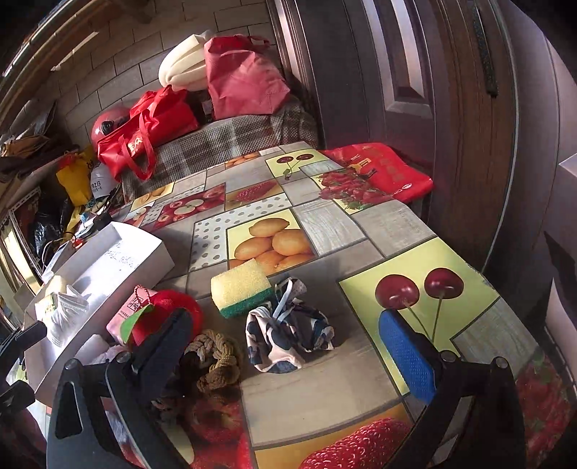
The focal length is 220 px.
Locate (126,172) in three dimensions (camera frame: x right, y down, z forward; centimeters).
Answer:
(-58.6, -26.2, 63.4)

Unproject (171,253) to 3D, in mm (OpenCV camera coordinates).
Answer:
(-169, 14, 301)

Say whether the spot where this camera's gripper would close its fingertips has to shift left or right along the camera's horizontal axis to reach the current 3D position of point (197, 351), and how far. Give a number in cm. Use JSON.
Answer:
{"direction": "left", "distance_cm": 6.9}

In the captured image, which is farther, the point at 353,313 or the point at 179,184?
the point at 179,184

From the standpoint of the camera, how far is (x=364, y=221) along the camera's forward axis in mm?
248

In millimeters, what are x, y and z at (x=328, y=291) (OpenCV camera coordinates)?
(38, 42, 193)

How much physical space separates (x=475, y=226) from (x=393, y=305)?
0.767ft

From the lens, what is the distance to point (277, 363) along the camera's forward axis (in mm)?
129

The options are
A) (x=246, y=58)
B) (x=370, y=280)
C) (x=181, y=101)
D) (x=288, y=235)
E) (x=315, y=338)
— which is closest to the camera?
(x=315, y=338)

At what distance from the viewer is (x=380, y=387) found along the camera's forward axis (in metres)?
0.115

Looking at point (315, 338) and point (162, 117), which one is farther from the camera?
point (162, 117)

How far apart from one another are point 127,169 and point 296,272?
772 mm

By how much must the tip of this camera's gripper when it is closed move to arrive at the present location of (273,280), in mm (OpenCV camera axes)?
(-13, 0, 90)

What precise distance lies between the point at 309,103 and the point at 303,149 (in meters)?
0.296

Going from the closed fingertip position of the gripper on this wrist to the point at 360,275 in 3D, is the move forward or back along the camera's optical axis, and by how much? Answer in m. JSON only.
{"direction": "forward", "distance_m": 0.067}

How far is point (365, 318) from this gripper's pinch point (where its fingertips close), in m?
0.073

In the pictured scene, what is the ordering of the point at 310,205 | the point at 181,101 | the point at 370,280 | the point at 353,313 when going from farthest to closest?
1. the point at 181,101
2. the point at 310,205
3. the point at 370,280
4. the point at 353,313

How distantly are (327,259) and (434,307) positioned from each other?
0.377 ft

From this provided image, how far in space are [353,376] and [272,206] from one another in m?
0.264

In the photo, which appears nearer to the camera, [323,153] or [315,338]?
[315,338]

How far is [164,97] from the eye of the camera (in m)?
0.537

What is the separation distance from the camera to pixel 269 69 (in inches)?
21.33

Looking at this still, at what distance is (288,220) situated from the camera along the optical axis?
0.294 metres

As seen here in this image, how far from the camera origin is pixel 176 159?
0.657 meters

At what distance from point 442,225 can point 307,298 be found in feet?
1.025

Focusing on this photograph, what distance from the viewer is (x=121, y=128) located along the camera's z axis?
0.548 m

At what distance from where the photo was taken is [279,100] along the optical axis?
56.0cm
